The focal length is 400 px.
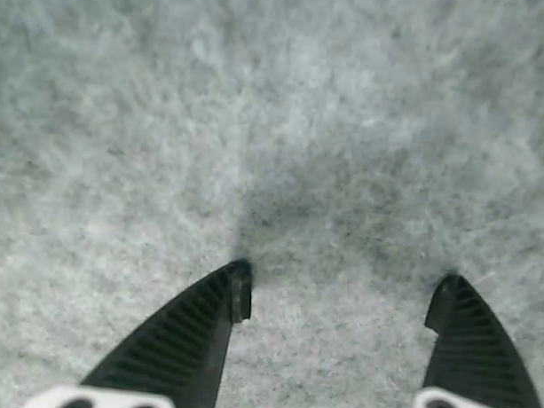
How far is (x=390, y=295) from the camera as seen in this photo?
122mm

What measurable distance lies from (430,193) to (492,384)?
0.046 m

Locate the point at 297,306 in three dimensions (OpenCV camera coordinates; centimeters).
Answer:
(0.8, 3.2, 12.6)

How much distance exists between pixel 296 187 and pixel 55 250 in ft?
0.245

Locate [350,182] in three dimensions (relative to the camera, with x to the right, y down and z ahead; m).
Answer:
(0.021, -0.006, 0.106)

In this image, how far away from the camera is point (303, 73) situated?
94 mm

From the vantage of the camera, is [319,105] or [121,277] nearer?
[319,105]

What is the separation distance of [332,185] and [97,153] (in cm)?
6.2

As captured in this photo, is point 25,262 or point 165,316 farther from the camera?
point 25,262

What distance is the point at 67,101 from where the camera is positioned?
9.9cm

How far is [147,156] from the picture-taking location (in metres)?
0.105

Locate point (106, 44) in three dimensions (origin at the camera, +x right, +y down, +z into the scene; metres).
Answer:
(-0.038, -0.037, 0.093)

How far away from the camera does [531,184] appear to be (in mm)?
103

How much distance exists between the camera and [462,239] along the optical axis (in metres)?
0.112

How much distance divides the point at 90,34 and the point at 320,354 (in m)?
0.114

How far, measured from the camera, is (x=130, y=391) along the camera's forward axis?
0.255 feet

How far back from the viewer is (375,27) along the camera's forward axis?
0.291 feet

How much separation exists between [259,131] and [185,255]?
0.044 metres

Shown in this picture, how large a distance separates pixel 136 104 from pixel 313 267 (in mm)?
66

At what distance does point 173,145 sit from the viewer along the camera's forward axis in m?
0.103

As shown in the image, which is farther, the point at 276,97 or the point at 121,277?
the point at 121,277
